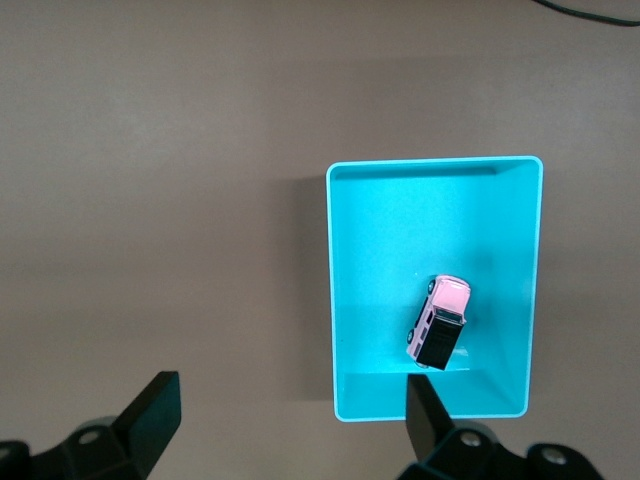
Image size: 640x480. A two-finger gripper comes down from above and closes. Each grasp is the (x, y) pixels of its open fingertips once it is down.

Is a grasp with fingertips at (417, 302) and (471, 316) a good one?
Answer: Yes

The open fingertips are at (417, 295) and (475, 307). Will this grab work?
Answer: Yes

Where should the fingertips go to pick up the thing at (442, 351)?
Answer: [[407, 334], [467, 311]]

